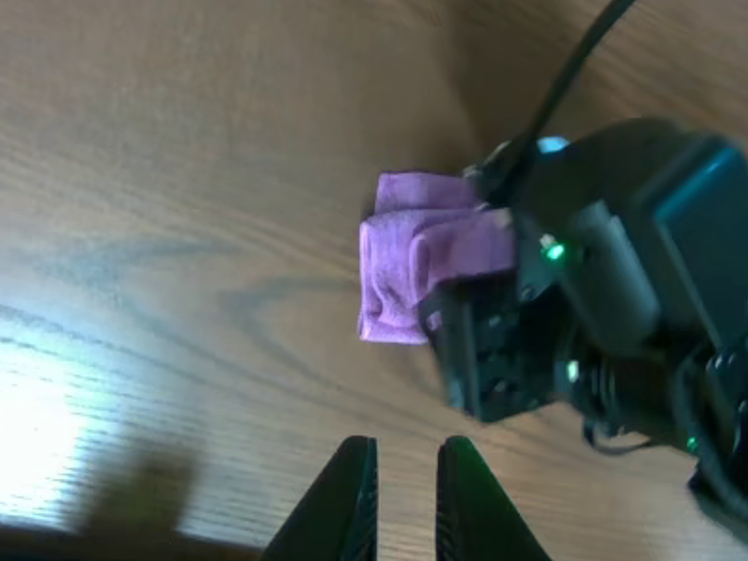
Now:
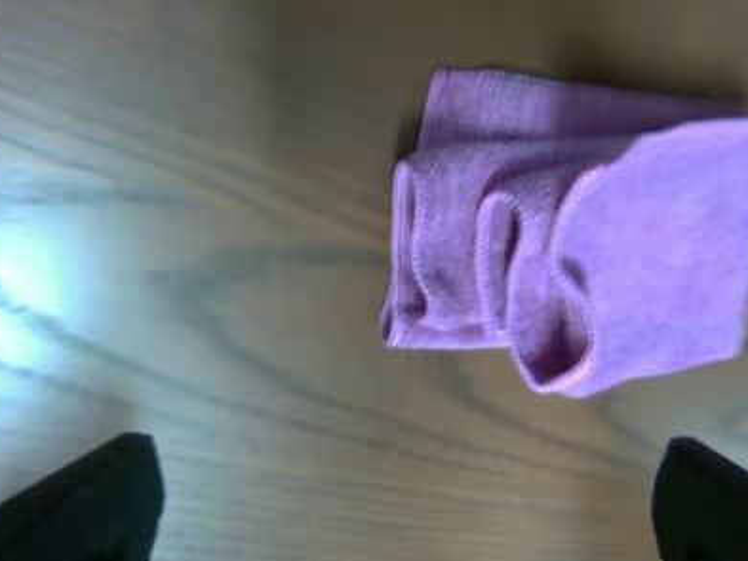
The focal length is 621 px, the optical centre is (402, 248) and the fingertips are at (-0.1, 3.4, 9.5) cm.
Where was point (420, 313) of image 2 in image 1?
[380, 314]
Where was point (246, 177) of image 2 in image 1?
[274, 236]
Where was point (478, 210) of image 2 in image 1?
[409, 247]
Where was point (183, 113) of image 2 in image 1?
[240, 201]
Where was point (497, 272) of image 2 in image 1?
[425, 286]
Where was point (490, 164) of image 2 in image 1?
[414, 221]
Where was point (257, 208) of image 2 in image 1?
[280, 254]
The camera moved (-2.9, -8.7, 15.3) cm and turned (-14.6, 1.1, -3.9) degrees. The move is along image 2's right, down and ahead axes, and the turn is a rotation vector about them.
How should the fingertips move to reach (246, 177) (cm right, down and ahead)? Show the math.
In image 1: (274, 236)
Lens distortion: small
Without the rotation = (274, 236) rotated by (14.6, -1.1, 3.9) degrees = (263, 63)
Shift in y = 63 - 177 = -114 px
Pixels from centre = 63 - 248 = -185 px
Depth = (focal length · move down - pixels from centre · move ahead) / shift = (621 · (-8.7) - (-185) · 15.3) / (-114) = (-5402.7 - (-2830.5)) / (-114) = -2572.2 / (-114) = 22.6 cm
Right of the camera = (x - centre x) · depth / focal length = (246 - 402) · 22.6 / 621 = -5.7 cm
Down from the camera = (y - centre y) · depth / focal length = (177 - 248) · 22.6 / 621 = -2.6 cm
From the fingertips = (right, down, depth) - fingertips = (-5.7, -2.6, 22.6) - (-0.1, 3.4, 9.5) = (-5.6, -6.0, 13.1) cm
Would the fingertips close on that exact spot? no
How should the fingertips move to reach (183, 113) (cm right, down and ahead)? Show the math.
In image 1: (240, 201)
Lens distortion: small
Without the rotation = (240, 201) rotated by (14.6, -1.1, 3.9) degrees = (227, 22)
Shift in y = 22 - 113 = -91 px
Pixels from centre = 22 - 248 = -226 px
Depth = (focal length · move down - pixels from centre · move ahead) / shift = (621 · (-8.7) - (-226) · 15.3) / (-91) = (-5402.7 - (-3457.8)) / (-91) = -1944.9 / (-91) = 21.4 cm
Right of the camera = (x - centre x) · depth / focal length = (183 - 402) · 21.4 / 621 = -7.5 cm
Down from the camera = (y - centre y) · depth / focal length = (113 - 248) · 21.4 / 621 = -4.7 cm
From the fingertips = (right, down, depth) - fingertips = (-7.5, -4.7, 21.4) - (-0.1, 3.4, 9.5) = (-7.4, -8.1, 11.9) cm
Would the fingertips close on that exact spot? no
